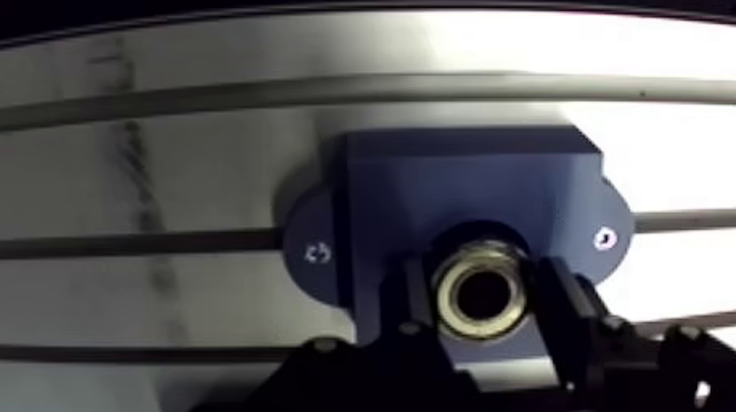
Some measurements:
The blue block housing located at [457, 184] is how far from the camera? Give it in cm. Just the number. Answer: 17.3
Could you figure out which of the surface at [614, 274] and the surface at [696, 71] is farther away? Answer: surface at [614, 274]
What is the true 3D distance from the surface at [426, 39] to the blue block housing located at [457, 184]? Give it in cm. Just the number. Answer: 4.5
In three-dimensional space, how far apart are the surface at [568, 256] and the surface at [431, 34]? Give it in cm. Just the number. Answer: 8.0
